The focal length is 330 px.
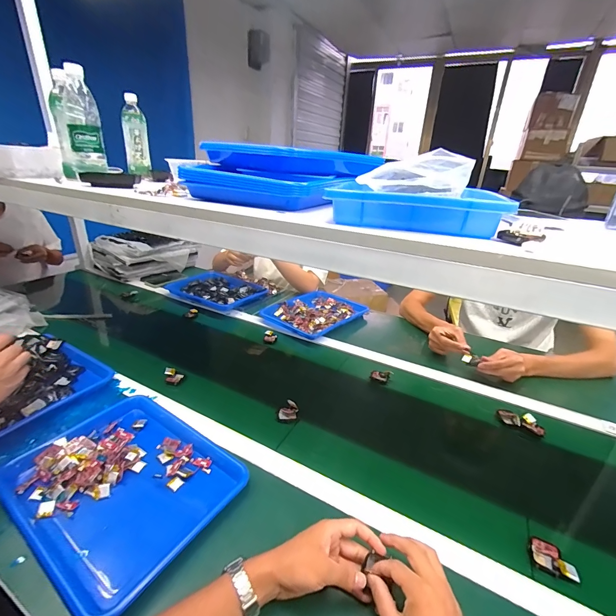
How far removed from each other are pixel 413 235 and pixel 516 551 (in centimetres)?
46.4

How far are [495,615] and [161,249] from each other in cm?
140.3

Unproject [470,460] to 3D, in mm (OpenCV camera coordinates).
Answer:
(533, 498, 1082)

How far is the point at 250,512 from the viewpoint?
495mm

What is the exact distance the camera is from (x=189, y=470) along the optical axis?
0.545 m

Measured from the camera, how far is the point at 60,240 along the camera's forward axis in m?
1.557

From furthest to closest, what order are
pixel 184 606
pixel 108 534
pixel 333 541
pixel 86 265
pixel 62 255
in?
pixel 62 255
pixel 86 265
pixel 108 534
pixel 333 541
pixel 184 606

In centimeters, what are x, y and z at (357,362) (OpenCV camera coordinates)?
(13.0, 14.5, 87.4)

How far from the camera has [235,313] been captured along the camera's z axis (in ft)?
3.580

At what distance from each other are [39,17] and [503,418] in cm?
168.8

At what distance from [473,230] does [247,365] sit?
2.026 m

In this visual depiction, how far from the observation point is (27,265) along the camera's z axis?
1.379 metres

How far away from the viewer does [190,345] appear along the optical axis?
2180mm

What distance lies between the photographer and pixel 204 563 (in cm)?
44.5

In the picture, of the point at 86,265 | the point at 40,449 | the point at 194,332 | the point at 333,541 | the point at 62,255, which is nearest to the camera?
the point at 333,541

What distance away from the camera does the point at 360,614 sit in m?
0.392

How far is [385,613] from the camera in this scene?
13.91 inches

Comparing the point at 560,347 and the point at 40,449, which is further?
the point at 560,347

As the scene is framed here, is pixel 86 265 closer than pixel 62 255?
Yes

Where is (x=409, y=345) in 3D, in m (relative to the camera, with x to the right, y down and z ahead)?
(0.303, 0.112, 0.985)

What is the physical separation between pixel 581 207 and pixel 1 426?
50.50 inches

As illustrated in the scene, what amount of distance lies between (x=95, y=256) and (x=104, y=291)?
0.156 meters

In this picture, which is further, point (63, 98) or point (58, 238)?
point (58, 238)
